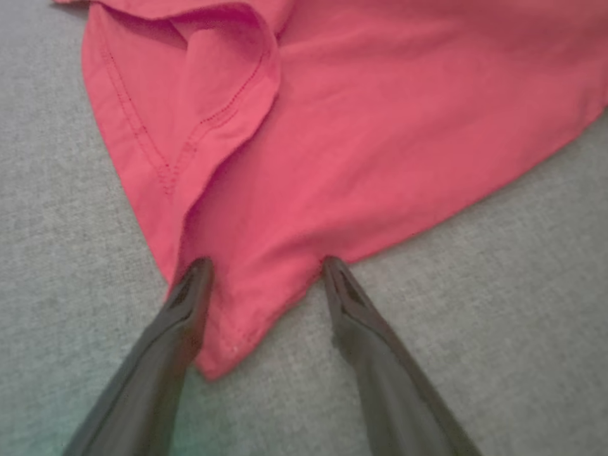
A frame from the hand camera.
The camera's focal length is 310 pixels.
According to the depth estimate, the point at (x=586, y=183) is 5.3 inches from the camera.
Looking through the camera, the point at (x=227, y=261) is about 3.8 inches away.
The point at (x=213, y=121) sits 4.6 inches from the camera.
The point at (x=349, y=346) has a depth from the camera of 3.3 inches.
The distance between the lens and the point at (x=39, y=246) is 3.5 inches.
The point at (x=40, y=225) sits 3.6 inches from the camera.
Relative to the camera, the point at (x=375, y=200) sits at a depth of 4.4 inches.
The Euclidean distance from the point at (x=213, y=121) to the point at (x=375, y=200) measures 2.7 inches.
